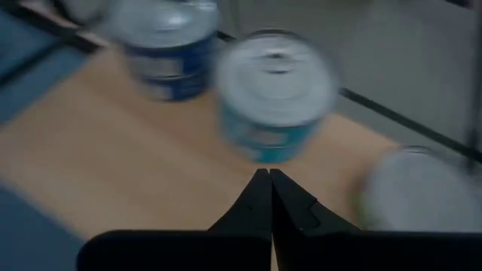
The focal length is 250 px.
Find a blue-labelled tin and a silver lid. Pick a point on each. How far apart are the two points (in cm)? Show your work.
Blue-labelled tin: pixel (276, 78), depth ≈ 16.5 cm
Silver lid: pixel (154, 23), depth ≈ 18.0 cm
Offset across the image ≈ 9.8 cm
Depth offset = 18.0 − 16.5 = 1.5 cm
Total distance = √(offset across the image² + depth offset²) = √(9.8² + 1.5²) = 9.9 cm
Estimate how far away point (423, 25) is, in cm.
197.8
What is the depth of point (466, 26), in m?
2.017
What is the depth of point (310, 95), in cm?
16.0
